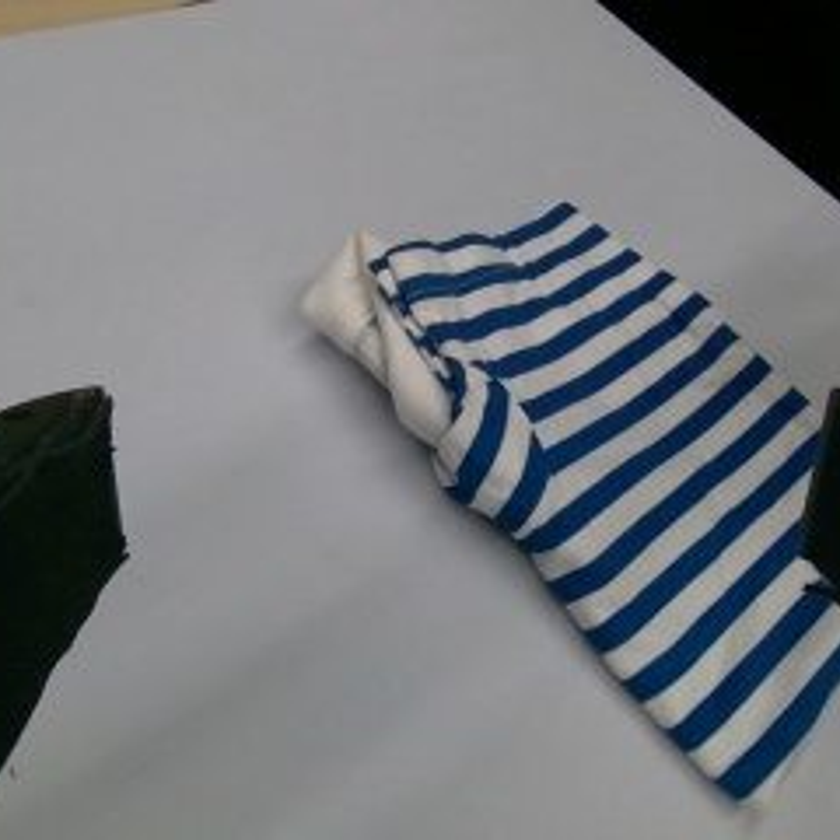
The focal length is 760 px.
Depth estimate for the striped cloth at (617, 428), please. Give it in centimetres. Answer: I'd say 28.0 centimetres.
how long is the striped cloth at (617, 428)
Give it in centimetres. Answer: Best guess, 20.2 centimetres.
